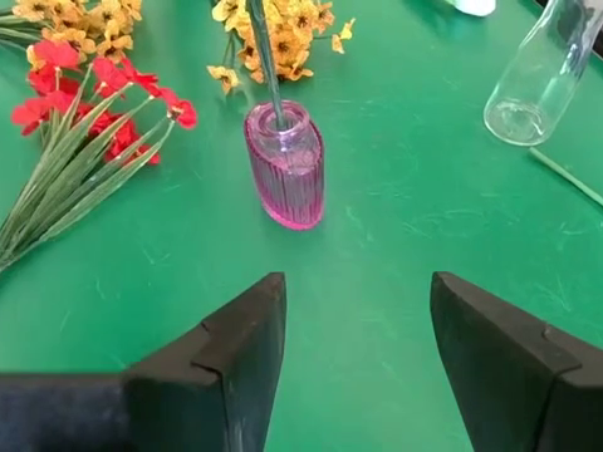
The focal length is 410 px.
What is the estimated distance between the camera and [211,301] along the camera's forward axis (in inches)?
10.76

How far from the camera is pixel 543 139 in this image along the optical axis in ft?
1.08

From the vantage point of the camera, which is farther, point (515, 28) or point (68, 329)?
point (515, 28)

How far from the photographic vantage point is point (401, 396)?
0.24 m

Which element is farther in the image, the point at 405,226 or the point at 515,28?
the point at 515,28

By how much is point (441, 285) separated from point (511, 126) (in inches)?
11.24

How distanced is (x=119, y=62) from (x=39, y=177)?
167 mm

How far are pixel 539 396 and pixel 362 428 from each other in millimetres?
187

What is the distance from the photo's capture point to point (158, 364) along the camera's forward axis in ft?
0.20

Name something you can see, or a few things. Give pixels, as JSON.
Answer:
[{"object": "ribbed pink glass vase", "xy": [285, 166]}]

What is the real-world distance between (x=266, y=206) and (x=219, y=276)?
6.0 centimetres

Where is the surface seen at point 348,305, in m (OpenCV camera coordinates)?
(0.032, 0.053, 0.268)

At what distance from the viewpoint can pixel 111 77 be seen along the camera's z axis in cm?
32.2

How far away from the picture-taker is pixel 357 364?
248mm

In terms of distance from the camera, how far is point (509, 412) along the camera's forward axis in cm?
7.3

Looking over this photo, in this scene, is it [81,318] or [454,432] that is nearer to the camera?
[454,432]

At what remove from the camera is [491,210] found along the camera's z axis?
30.3cm

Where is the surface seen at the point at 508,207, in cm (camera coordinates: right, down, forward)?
(15.8, -1.4, 30.4)
